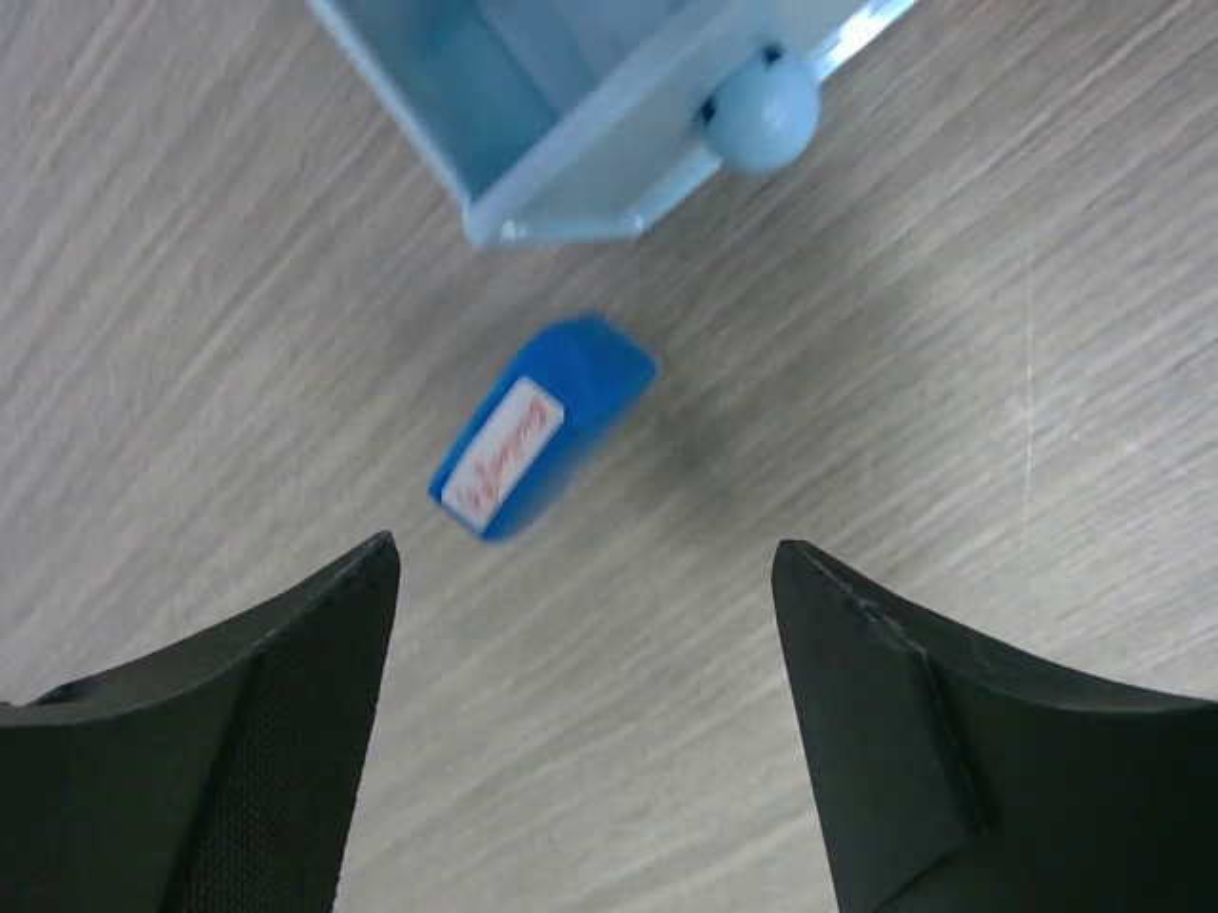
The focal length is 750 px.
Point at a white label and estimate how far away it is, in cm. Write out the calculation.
Location: (526, 419)
Edges: (476, 434), (526, 471)
Apparent size = √((526 − 476)² + (471 − 434)²) = 62 px
Actual size ≈ 1.1 cm
Distance = focal length × actual size ÷ apparent size = 750 × 1.1 ÷ 62 = 13.3 cm
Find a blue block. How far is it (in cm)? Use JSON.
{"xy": [577, 379], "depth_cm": 13.2}
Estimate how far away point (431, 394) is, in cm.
18.9
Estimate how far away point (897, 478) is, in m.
0.16
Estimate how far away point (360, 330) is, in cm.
18.9
